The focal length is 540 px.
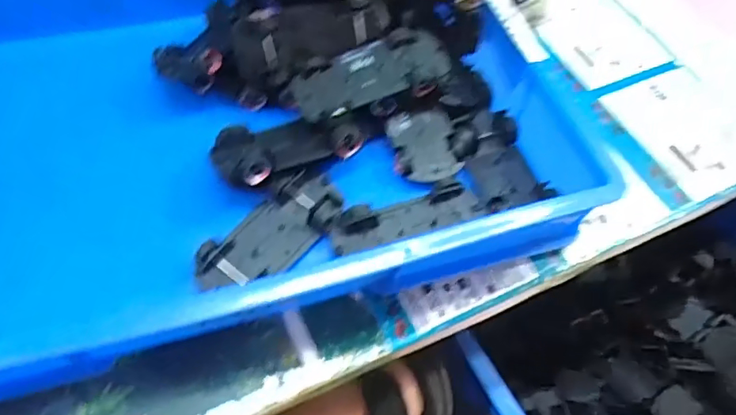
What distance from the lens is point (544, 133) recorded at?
45.9cm

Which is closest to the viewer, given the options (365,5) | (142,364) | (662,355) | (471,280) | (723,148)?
(142,364)

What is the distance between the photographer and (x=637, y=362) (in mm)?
598

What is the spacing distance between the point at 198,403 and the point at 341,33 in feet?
1.040

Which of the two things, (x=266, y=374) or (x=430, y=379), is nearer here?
(x=266, y=374)

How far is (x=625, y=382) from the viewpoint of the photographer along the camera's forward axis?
589 mm

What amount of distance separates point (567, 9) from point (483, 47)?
200 millimetres

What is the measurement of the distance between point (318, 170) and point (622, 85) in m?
0.345

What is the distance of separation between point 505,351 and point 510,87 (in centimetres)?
41.2

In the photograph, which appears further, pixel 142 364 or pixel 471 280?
pixel 471 280

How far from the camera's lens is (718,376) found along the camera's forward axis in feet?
1.902

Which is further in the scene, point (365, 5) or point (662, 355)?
point (662, 355)

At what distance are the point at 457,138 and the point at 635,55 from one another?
0.894ft

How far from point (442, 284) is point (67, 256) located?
42.0cm

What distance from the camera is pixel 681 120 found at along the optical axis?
1.808ft

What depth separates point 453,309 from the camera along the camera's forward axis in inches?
16.26

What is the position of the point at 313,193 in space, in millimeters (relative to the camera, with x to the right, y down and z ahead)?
(-44, -11, 441)

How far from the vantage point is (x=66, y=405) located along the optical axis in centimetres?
36.0

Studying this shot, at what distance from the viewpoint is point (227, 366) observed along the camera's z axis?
38.0 centimetres

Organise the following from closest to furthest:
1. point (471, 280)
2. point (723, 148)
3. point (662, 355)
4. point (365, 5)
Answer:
point (471, 280) → point (365, 5) → point (723, 148) → point (662, 355)

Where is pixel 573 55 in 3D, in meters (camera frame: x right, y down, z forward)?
(0.224, -0.166, 0.592)

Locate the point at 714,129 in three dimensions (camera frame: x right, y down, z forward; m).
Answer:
(0.350, -0.079, 0.549)

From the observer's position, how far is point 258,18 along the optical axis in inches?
17.98
